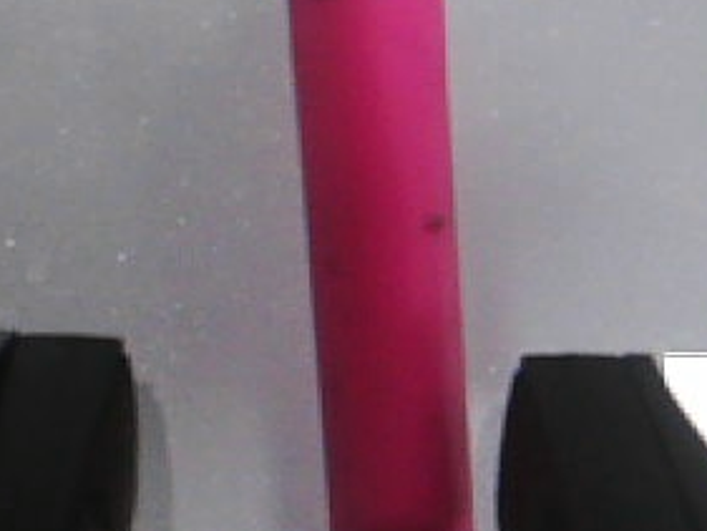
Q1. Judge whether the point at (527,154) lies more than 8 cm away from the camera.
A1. yes

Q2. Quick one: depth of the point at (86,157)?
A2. Somewhere near 13.1 cm.

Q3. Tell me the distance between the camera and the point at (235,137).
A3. I'd estimate 13.2 cm.

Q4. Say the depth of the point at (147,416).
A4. 13.7 cm.

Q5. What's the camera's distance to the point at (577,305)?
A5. It's roughly 14.0 cm from the lens.

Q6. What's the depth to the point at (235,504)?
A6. I'd say 14.0 cm.

